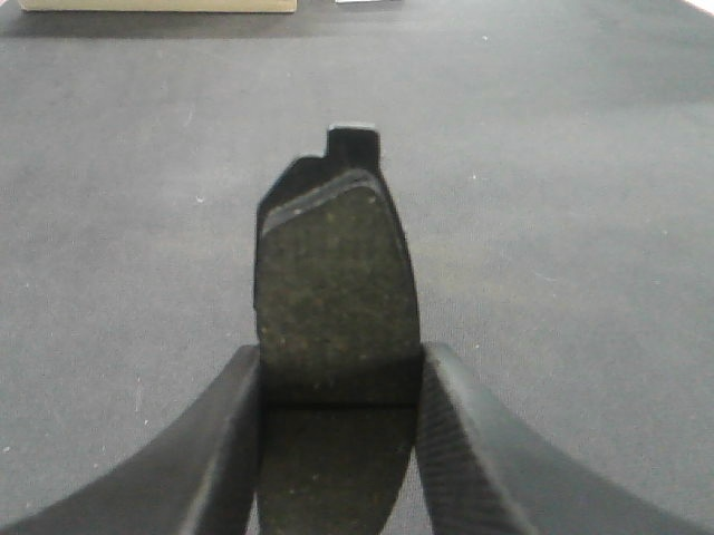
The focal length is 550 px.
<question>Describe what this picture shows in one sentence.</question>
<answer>A dark olive and black object sits between two blurry dark gripper fingers in front of a speckled grey surface, with a cream-coloured object and a white object partly visible at the top edge.</answer>
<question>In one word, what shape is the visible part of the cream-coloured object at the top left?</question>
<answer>Rectangular</answer>
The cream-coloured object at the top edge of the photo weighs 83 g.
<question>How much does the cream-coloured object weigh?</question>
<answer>The cream-coloured object weighs 83 g.</answer>
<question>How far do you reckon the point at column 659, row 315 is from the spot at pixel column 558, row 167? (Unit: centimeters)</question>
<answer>21.1 centimetres</answer>
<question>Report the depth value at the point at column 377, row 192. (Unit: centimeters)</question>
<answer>11.0 centimetres</answer>
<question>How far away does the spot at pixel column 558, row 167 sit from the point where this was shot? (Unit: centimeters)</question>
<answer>58.9 centimetres</answer>
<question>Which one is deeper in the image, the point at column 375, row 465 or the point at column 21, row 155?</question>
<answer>the point at column 21, row 155</answer>
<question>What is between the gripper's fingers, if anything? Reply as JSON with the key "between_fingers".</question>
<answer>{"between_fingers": "a dark olive and black object"}</answer>
